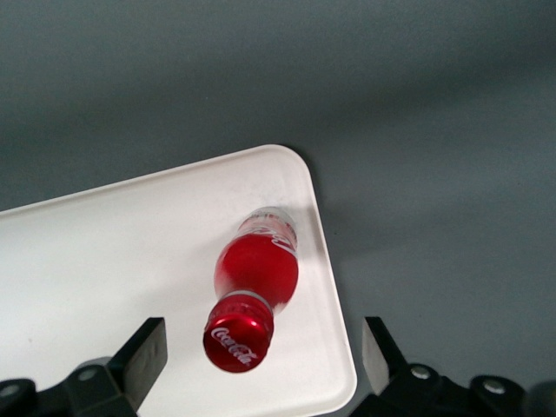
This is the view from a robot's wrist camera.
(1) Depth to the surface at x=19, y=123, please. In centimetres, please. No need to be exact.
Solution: ~29 centimetres
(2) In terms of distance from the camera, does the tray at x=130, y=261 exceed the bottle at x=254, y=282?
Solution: Yes
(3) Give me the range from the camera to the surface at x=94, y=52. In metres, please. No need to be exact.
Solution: ~0.28 metres
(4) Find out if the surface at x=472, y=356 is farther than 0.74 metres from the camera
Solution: No
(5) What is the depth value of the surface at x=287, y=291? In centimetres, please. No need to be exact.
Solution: ~20 centimetres
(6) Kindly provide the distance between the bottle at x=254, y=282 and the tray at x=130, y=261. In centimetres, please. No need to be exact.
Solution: ~18 centimetres
